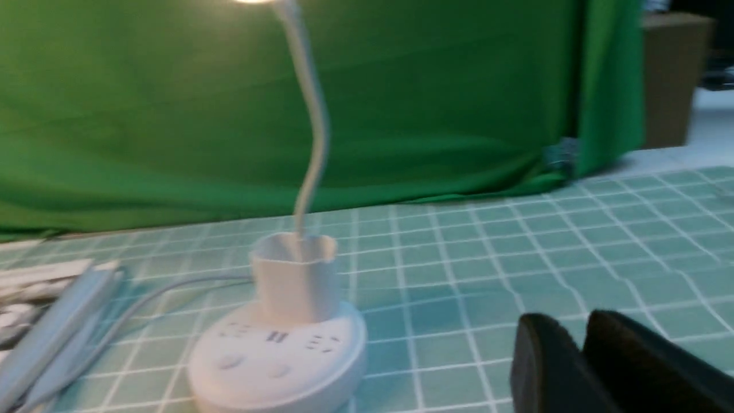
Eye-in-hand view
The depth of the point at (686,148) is 71.9 centimetres.
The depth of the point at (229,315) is 43.2 centimetres.
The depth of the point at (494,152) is 64.6 centimetres.
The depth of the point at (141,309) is 50.5 centimetres.
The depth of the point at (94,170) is 66.2 centimetres.
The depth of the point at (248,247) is 59.6 centimetres.
